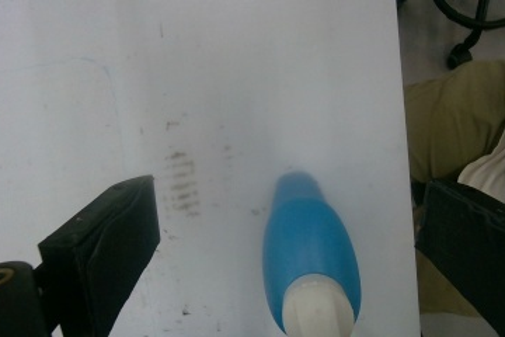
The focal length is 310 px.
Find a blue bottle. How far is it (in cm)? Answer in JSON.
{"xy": [312, 277], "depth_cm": 15.0}
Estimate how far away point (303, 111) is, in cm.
31.5
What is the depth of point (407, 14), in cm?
88.4
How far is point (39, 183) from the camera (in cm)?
34.6
